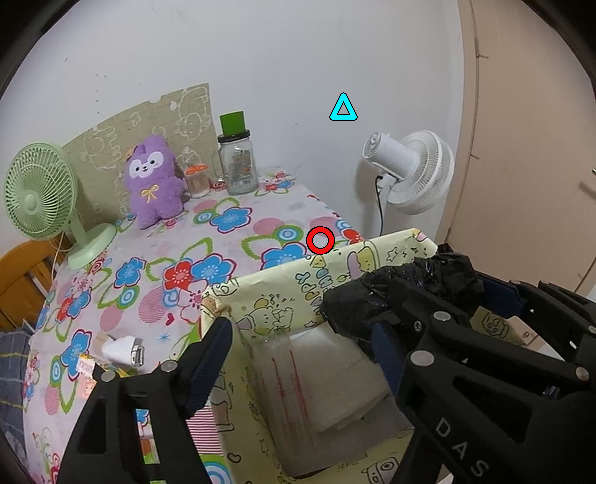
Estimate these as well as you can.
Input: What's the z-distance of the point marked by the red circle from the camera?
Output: Approx. 0.347 metres.
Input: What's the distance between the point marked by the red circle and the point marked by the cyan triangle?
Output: Approx. 0.511 metres.
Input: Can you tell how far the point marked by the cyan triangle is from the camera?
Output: Approx. 0.583 metres.
